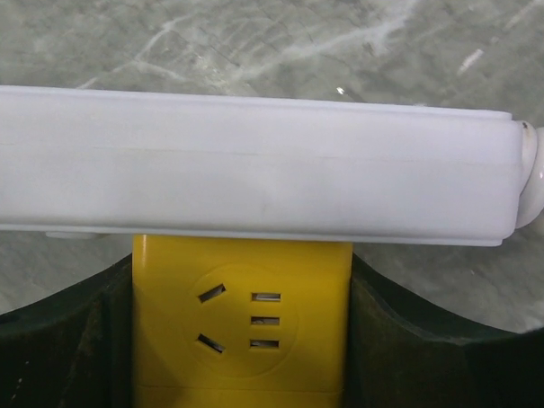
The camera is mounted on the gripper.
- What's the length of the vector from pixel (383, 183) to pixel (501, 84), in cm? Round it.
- It's about 10 centimeters.
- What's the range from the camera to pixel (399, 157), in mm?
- Approximately 88 millimeters.
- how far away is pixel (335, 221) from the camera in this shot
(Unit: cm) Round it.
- 9 centimeters from the camera.
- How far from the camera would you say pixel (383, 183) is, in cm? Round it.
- Close to 9 centimeters.
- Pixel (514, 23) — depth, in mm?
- Depth: 152 millimeters.
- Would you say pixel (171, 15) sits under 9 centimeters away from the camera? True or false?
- False
